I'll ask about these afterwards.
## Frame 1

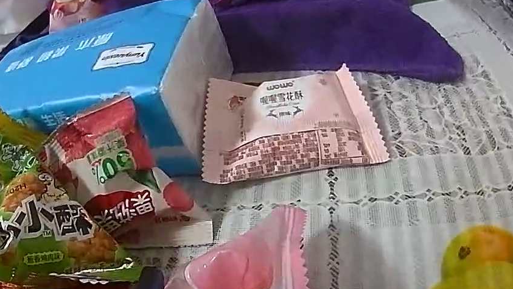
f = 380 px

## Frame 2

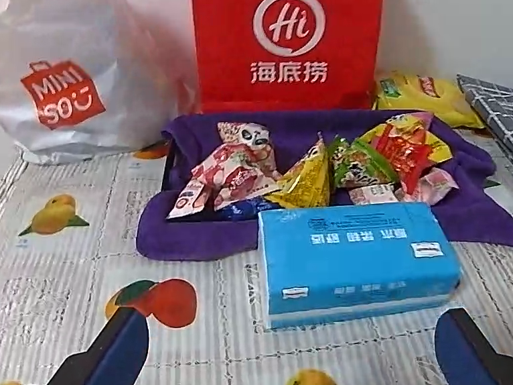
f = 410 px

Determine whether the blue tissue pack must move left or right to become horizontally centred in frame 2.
left
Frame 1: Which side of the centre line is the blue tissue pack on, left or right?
left
